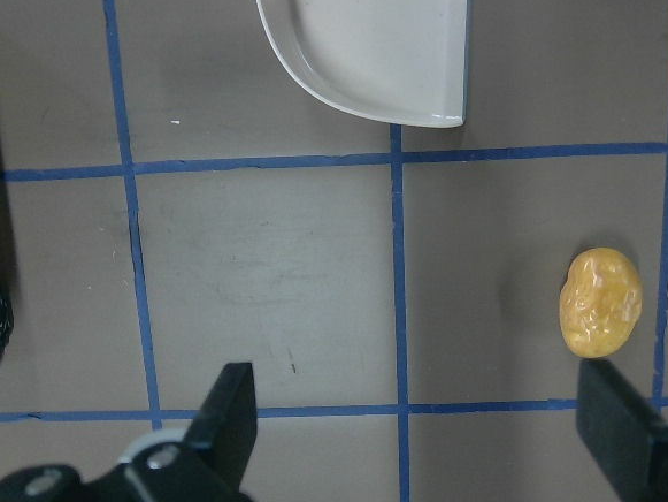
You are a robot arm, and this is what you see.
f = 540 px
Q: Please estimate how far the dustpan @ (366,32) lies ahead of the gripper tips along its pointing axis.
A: 327 millimeters
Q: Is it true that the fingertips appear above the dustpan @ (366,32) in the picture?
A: No
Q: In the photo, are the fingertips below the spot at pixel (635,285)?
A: Yes
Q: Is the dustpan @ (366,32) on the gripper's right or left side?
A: Left
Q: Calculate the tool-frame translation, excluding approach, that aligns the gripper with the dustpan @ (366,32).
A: Left: 28 millimeters / up: 143 millimeters
